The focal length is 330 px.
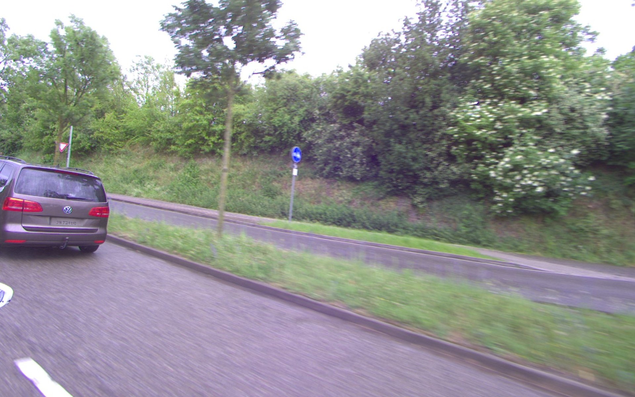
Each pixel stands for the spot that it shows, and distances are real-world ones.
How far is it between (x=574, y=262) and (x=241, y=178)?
1642cm

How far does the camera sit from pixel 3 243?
4838 millimetres

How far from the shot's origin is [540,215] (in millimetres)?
12892

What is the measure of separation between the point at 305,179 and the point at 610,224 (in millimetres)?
13165

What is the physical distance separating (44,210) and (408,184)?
12875mm

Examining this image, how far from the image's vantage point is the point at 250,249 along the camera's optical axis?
23.5ft

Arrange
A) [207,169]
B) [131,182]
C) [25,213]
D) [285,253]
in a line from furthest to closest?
[131,182]
[207,169]
[285,253]
[25,213]

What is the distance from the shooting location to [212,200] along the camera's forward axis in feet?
62.0

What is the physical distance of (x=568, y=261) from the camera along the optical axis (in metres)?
11.0

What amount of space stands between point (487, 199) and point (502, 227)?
132cm

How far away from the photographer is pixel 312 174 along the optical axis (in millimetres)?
18018

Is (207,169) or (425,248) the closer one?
(425,248)

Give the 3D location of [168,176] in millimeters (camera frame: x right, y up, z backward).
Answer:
(-10619, 2098, -22977)

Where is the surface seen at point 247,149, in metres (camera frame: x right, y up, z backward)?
(-4.57, 3.59, -20.82)

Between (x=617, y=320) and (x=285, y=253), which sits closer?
(x=617, y=320)

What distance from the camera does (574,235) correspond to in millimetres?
12178

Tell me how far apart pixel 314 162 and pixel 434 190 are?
7.00 meters

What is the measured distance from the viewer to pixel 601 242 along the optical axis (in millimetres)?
11779

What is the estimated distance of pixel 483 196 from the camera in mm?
13791

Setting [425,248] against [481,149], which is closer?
[425,248]

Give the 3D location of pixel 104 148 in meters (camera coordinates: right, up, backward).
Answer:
(-18.32, 4.82, -27.85)

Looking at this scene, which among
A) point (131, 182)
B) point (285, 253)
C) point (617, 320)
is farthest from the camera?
point (131, 182)

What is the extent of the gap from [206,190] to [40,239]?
16.0 metres
